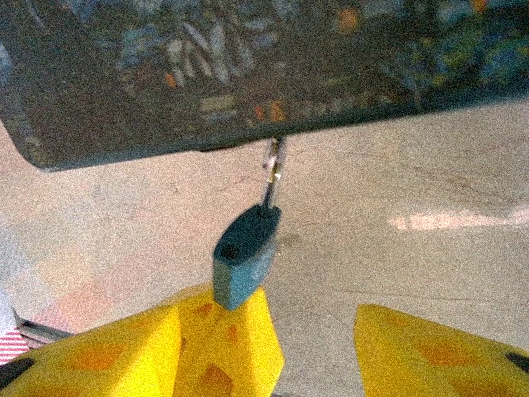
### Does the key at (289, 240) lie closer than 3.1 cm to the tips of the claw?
no

